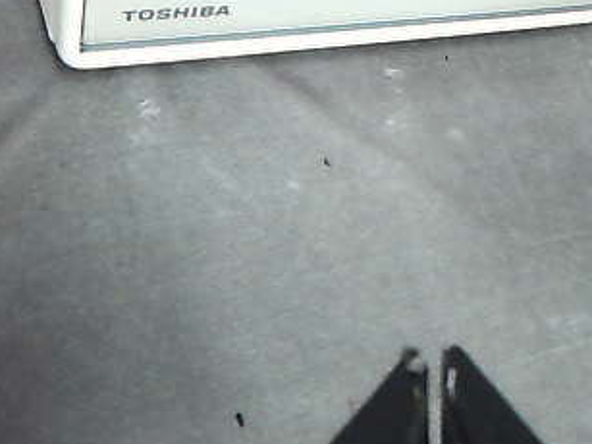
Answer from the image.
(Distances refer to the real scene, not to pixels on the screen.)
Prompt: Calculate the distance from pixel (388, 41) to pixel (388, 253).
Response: About 99 mm.

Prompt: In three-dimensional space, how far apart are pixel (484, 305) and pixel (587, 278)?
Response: About 58 mm.

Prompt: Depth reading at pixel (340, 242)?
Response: About 376 mm.

